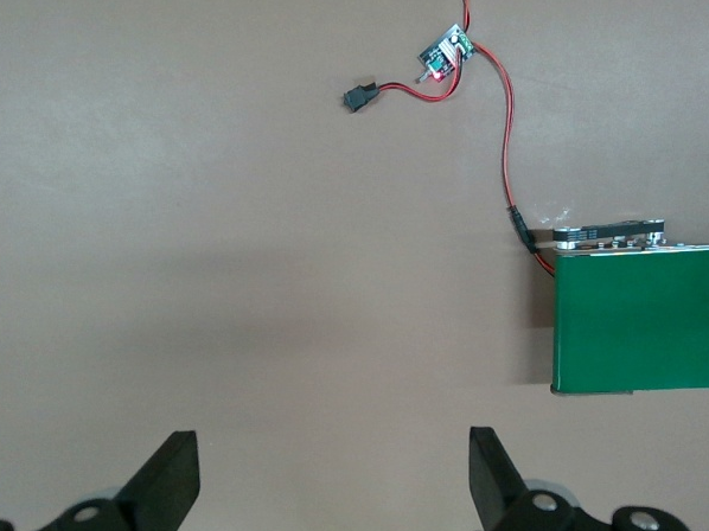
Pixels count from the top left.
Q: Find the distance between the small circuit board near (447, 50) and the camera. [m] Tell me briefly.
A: Roughly 0.478m from the viewpoint.
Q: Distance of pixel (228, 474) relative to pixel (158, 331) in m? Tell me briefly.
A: 0.214m or so.
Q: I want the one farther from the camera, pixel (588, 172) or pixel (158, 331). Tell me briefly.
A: Pixel (158, 331) is more distant.
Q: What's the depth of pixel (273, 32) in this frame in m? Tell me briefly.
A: Estimated at 0.497m.
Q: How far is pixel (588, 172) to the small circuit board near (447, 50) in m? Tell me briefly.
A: Estimated: 0.205m.
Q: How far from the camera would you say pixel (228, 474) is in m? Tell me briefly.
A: 0.612m.
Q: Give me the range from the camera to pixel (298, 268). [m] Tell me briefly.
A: Approximately 0.548m.
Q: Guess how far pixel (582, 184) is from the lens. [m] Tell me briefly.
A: Looks like 0.505m.
